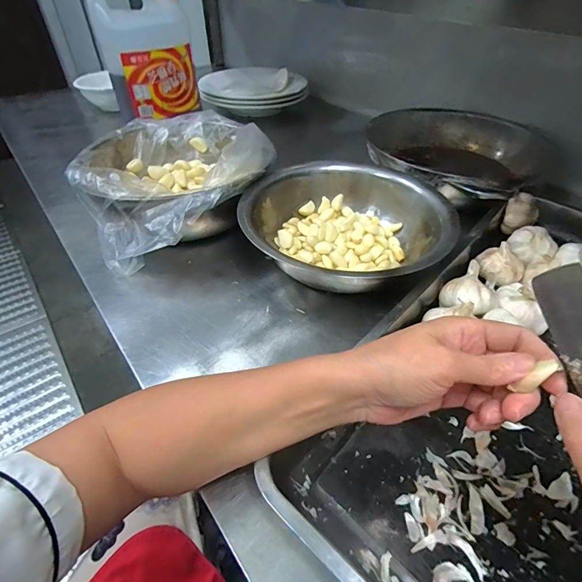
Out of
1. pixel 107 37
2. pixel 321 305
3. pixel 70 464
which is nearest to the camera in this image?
pixel 70 464

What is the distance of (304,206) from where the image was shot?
584mm

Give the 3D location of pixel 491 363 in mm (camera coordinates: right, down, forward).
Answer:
(125, 45, 225)

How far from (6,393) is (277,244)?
1.466m

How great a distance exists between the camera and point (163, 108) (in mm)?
830

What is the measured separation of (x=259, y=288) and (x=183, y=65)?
0.612m

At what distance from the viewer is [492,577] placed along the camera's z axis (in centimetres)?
26.4

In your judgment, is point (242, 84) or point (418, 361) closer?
point (418, 361)

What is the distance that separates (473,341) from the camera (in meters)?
0.243

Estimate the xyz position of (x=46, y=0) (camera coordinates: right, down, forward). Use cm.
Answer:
(-132.8, -157.9, 196.7)

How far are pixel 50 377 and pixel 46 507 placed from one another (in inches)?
58.34

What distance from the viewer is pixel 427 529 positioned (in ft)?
0.929

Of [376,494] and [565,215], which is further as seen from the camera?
[565,215]

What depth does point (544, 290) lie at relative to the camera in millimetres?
193

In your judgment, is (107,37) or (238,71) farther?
(238,71)

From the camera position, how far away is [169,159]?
2.150ft

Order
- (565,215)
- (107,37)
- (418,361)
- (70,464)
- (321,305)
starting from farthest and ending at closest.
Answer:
(107,37)
(565,215)
(321,305)
(70,464)
(418,361)

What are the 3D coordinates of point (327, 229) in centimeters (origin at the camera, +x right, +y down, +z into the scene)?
(5.3, -9.1, 53.4)

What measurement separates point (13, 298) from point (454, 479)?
217.5 centimetres

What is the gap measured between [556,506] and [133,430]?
0.347 meters

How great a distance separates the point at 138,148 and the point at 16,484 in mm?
567

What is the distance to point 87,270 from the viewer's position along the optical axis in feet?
1.736

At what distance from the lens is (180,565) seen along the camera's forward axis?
1.756 feet
